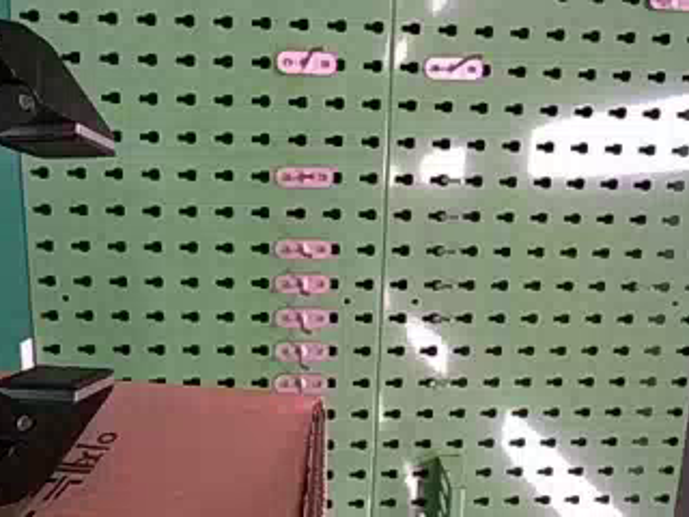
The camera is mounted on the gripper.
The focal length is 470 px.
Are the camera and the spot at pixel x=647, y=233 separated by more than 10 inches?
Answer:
Yes
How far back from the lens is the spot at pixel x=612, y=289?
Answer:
28.6 inches
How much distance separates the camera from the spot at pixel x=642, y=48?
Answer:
26.4 inches
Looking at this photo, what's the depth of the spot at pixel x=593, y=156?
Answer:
27.1 inches
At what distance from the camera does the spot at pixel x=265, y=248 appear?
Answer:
26.5 inches
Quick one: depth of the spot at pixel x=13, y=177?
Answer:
23.5 inches
